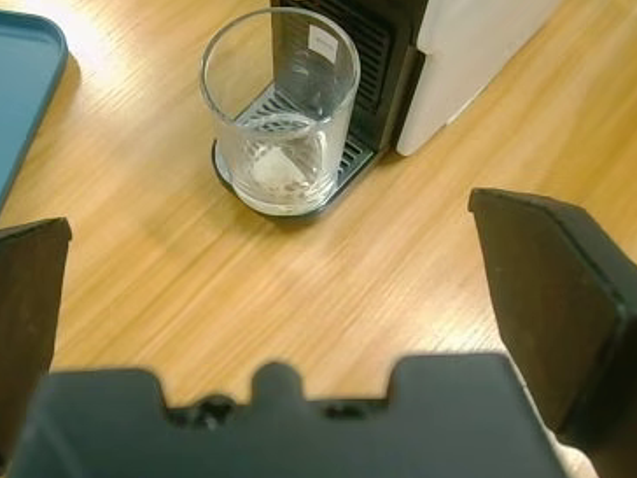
In camera coordinates, pixel [583, 60] has a depth of 391 millimetres.
The estimated depth of the coffee located at [277, 163] from the camera is 256 millimetres.
In camera coordinates, pixel [336, 4] has a depth of 248 millimetres.
The Euclidean distance from pixel [139, 67] to the coffee located at [277, 163] measures 180 millimetres.
Of pixel [548, 275] and pixel [517, 182], the camera is closer to pixel [548, 275].
